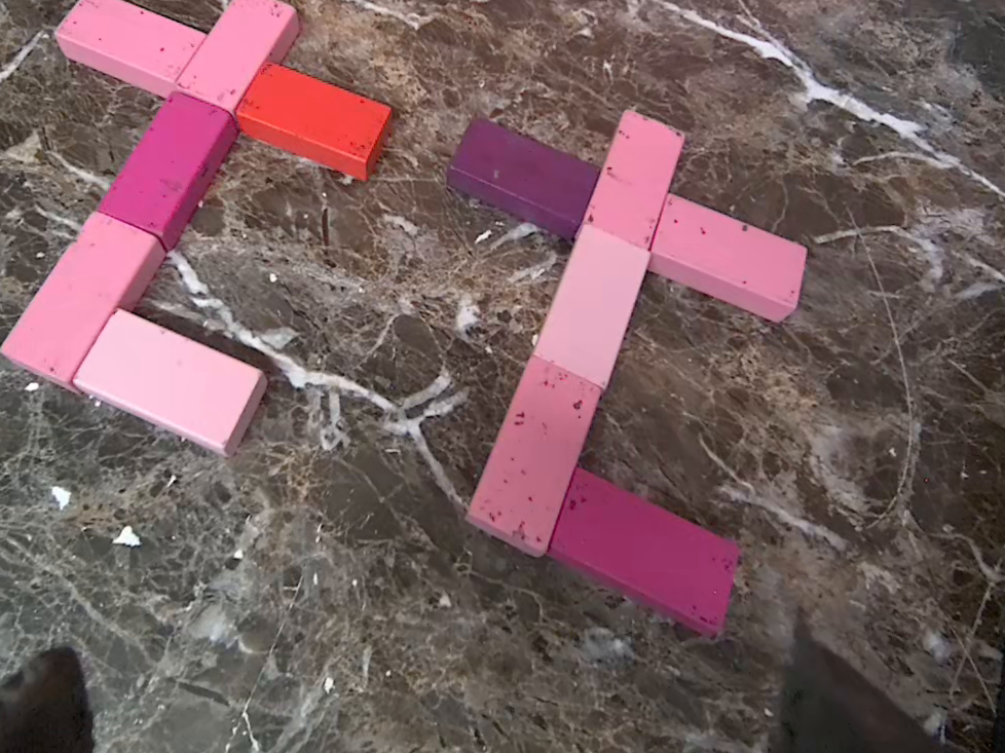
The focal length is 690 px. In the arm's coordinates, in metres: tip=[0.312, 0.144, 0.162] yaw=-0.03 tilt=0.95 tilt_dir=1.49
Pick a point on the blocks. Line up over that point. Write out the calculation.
Blocks: at (166, 378)
Where the gripper would land: (403, 677)
Error right in the picture ≈ -0.087 m
Error up in the picture ≈ 0.087 m
Picture right, in the arm's axes = (cos(yaw), sin(yaw)) = (cos(-0.03), sin(-0.03)) = (1.000, -0.030)
Picture up, in the arm's axes = (-sin(yaw), cos(yaw)) = (0.030, 1.000)
Move = error right · picture right + error up · picture up = -0.087 · (1.000, -0.030) + 0.087 · (0.030, 1.000) = (-0.084, 0.090) m
Target = tip + move = (0.312, 0.144) + (-0.084, 0.090) = (0.228, 0.234) m
Distance to move = √((-0.084)² + 0.090²) = 0.123 m
Already lined up (within 0.02 m)? 0.123 ≥ 0.02, so no
